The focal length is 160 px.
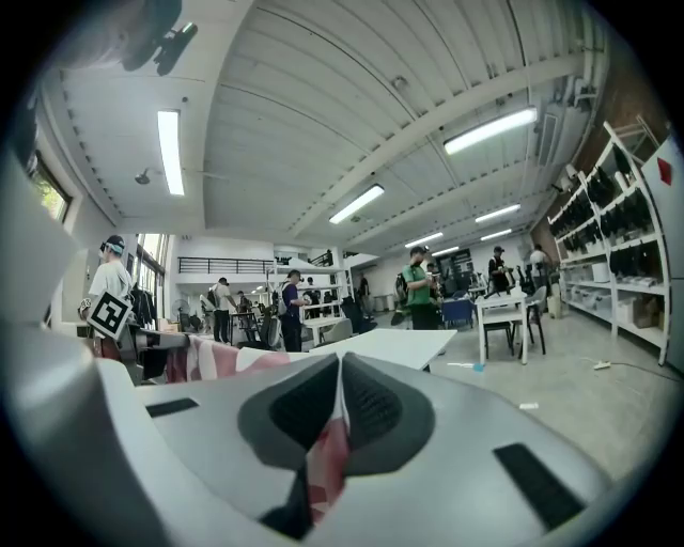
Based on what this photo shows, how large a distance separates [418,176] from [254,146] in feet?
8.358

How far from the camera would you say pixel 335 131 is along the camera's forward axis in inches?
58.93

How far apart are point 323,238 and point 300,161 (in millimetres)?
2717

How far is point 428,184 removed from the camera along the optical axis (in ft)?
8.572

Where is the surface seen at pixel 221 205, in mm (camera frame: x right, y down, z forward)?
(-2205, -1261, 2338)

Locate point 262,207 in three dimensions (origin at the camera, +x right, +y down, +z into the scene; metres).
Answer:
(-1.558, -1.290, 2.720)

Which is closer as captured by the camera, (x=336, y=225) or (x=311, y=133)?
(x=311, y=133)

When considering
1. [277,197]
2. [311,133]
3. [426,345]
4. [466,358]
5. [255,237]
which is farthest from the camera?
[255,237]

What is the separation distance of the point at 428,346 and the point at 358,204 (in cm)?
233.2

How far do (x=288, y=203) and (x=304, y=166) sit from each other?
96.5cm

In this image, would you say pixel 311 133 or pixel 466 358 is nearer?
pixel 311 133

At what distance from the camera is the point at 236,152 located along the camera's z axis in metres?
1.454

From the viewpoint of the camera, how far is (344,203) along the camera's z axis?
3.074 meters

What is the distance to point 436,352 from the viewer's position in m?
0.648

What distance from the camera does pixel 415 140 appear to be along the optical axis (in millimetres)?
1463

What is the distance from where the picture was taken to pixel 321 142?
162.5 centimetres

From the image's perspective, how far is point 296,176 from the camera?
214.2cm

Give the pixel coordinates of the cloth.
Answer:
(326, 454)
